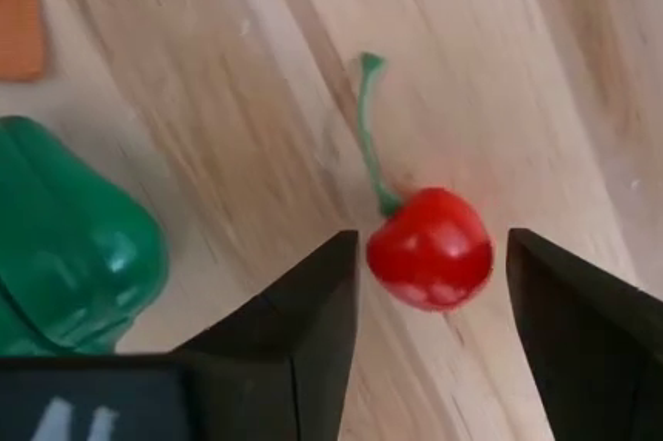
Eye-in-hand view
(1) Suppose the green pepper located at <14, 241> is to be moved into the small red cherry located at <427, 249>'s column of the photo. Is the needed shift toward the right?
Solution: yes
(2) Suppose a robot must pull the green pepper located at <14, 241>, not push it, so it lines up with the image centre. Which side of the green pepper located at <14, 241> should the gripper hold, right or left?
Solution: right
